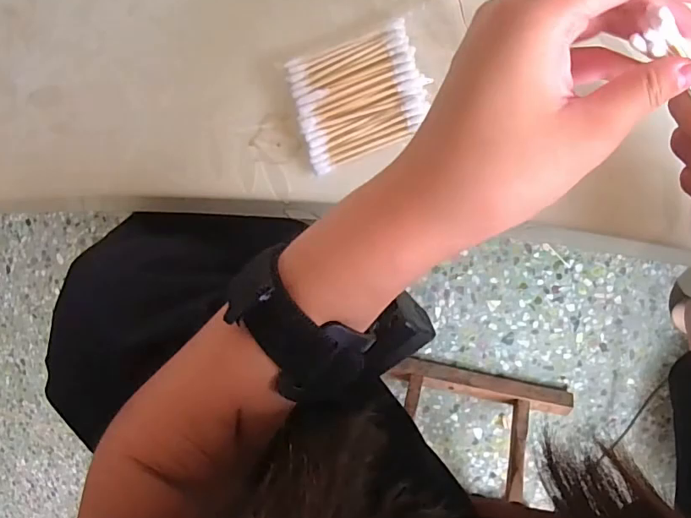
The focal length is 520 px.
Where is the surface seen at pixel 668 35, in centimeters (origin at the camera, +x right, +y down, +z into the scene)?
(10.9, -8.6, 14.9)

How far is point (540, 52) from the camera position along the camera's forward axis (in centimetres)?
13.7

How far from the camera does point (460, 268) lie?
712 millimetres

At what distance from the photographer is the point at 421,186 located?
0.160 meters

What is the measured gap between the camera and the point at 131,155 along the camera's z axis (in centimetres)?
32.8

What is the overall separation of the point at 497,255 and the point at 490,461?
12.78 inches

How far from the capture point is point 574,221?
291 mm

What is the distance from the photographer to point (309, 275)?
17.3 cm

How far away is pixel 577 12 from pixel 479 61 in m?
0.034

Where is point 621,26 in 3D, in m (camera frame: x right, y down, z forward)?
(0.098, -0.093, 0.163)

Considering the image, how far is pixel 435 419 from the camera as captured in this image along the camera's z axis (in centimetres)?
75.2

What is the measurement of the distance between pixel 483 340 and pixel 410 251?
0.595m

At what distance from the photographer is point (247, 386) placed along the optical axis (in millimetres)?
186

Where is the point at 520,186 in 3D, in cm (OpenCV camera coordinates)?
(5.3, -2.4, 15.4)

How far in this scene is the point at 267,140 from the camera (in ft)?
1.017
